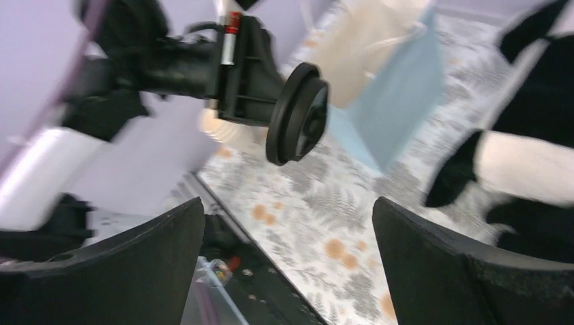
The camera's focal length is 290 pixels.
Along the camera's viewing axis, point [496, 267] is 6 cm out.
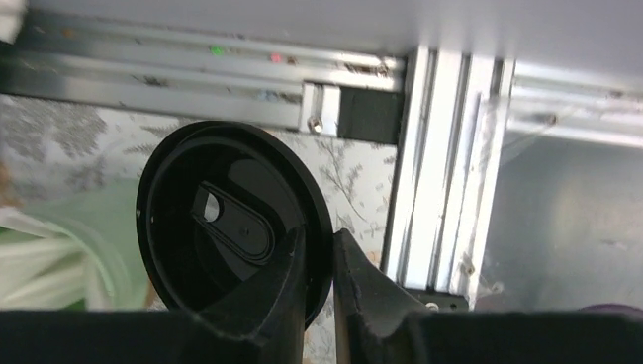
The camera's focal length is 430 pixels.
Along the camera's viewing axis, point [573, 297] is 40 cm out.
